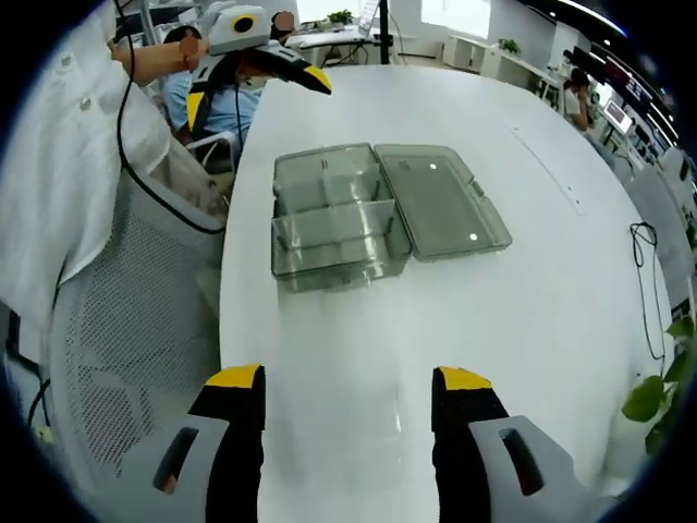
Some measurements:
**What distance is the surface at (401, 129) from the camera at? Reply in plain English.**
The surface at (401, 129) is at a depth of 33.9 centimeters.

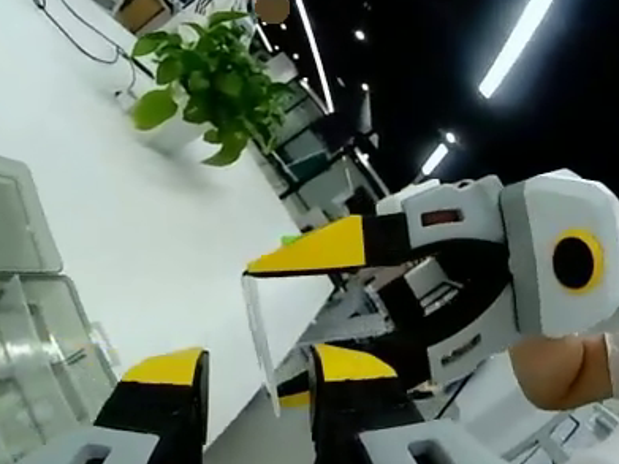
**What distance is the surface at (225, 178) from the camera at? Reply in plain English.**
The surface at (225, 178) is at a depth of 100.5 centimeters.

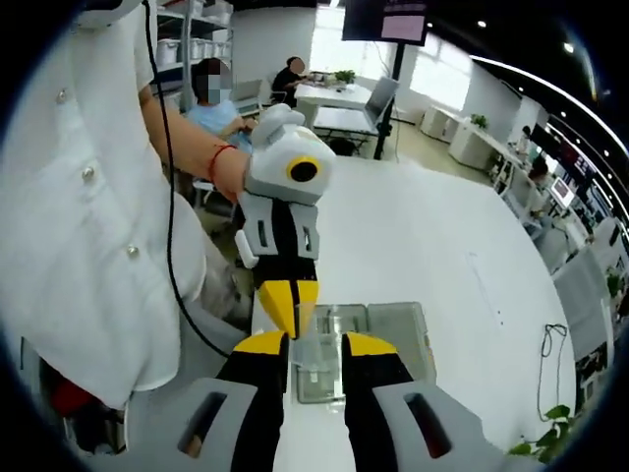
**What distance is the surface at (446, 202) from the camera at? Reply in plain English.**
The surface at (446, 202) is at a depth of 64.9 centimeters.

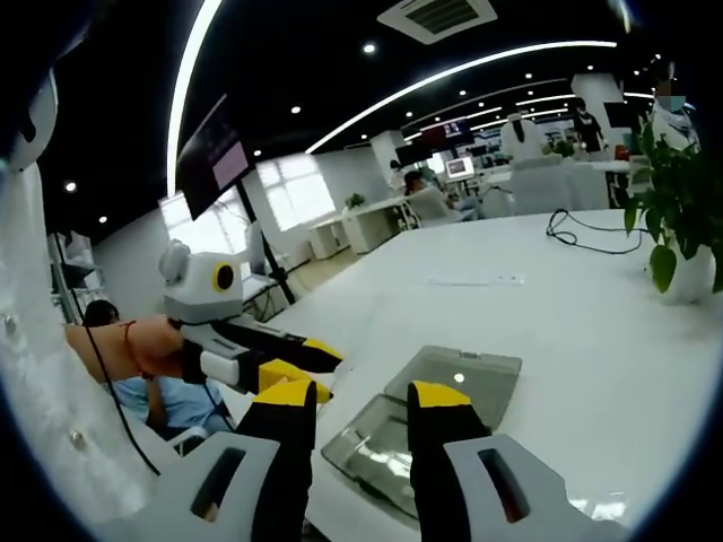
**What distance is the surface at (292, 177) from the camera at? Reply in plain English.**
The surface at (292, 177) is at a depth of 527.3 centimeters.

